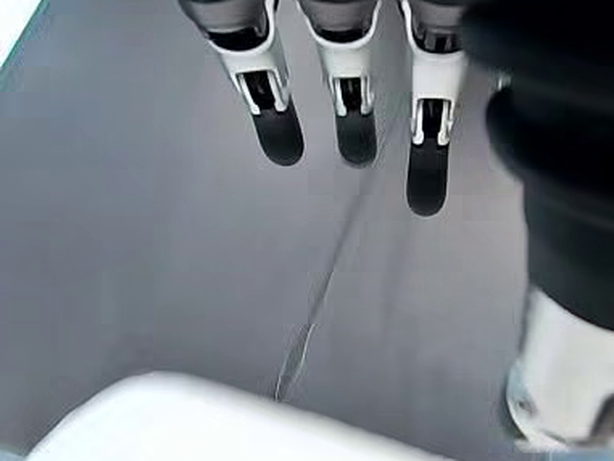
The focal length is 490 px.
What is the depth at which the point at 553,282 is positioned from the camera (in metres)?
0.084

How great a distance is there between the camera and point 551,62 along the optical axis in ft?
0.185

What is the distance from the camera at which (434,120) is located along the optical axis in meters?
0.180

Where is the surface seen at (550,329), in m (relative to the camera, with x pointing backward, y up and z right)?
(-0.093, -0.020, 0.050)

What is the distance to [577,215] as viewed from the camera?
6.7 cm

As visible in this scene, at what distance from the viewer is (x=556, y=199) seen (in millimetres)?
68

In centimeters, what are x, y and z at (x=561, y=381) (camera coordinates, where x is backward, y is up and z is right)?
(-10.4, -3.5, 5.9)

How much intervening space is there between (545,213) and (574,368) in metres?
0.046

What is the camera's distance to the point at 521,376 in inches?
6.48

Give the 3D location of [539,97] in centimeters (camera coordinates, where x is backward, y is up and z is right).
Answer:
(-6.1, 1.7, 3.0)

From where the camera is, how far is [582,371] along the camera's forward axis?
9.9 cm

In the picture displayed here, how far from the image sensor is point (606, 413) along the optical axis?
11.8 centimetres

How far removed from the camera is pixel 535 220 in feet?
0.251
